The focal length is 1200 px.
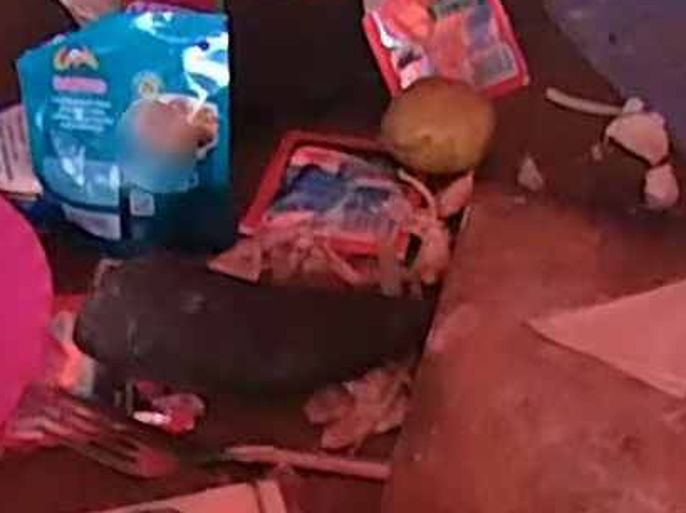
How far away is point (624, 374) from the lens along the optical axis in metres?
0.477

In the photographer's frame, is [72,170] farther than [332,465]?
Yes

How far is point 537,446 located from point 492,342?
52 millimetres

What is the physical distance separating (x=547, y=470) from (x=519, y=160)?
0.188 metres

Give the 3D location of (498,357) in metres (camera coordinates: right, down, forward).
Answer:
(0.062, 0.040, 0.486)

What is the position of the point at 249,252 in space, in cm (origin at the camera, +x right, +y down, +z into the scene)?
(-4.3, -0.2, 54.9)

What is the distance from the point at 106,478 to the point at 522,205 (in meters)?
0.220

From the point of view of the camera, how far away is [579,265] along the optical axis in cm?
51.9

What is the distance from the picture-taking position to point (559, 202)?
0.552 metres

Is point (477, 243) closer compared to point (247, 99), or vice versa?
point (477, 243)

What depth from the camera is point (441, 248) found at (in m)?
0.534

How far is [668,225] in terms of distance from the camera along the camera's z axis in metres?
0.534

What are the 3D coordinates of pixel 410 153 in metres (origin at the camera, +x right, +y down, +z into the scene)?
(0.032, -0.049, 0.571)

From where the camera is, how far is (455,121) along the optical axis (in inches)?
22.23

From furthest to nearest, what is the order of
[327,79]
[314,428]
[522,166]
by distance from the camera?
[327,79]
[522,166]
[314,428]

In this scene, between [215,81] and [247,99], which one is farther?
[247,99]

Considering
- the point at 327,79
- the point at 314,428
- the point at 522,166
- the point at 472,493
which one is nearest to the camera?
the point at 472,493

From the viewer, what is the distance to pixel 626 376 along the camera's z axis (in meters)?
0.476

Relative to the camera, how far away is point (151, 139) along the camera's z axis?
1.700 feet

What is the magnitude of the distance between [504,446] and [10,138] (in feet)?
0.907

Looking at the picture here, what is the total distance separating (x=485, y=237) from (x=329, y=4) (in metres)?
0.238

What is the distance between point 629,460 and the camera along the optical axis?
454 mm
